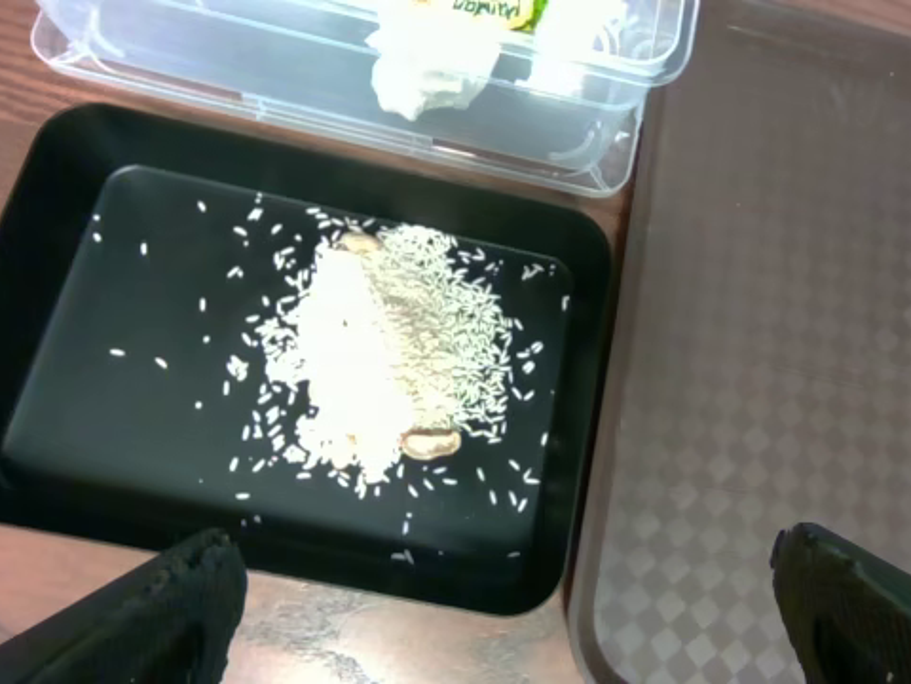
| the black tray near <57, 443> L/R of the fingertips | left |
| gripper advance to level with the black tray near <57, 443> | 16 centimeters |
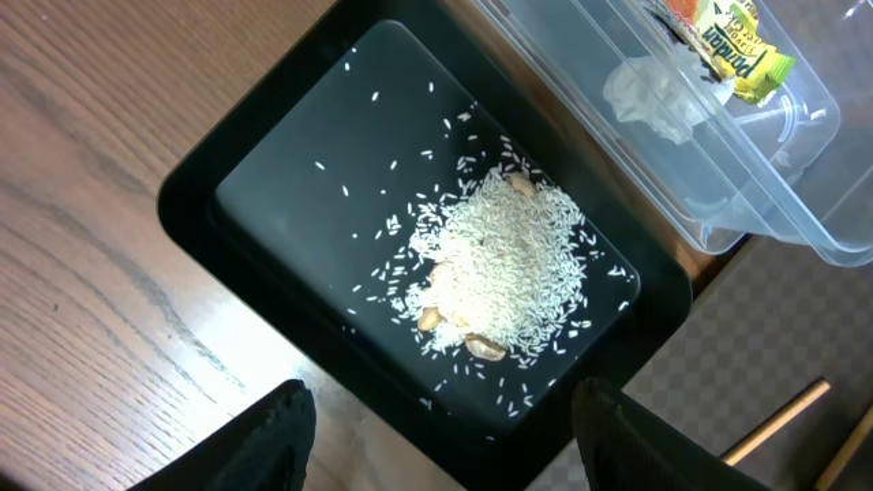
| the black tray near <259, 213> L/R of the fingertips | left |
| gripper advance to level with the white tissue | 18 centimeters |
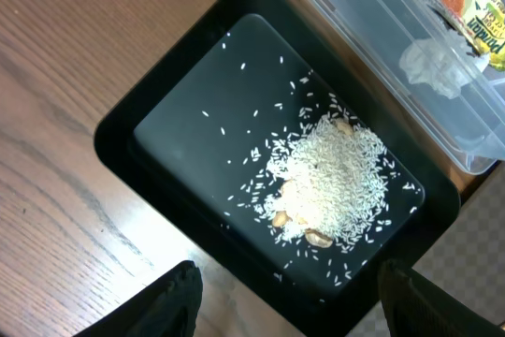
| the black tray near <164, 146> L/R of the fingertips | left |
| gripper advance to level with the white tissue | 18 centimeters |
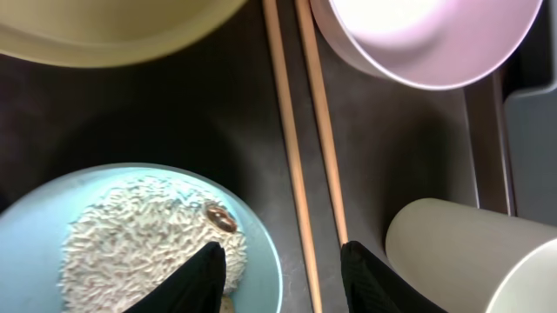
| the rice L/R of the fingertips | left |
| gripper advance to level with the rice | 5 centimeters |
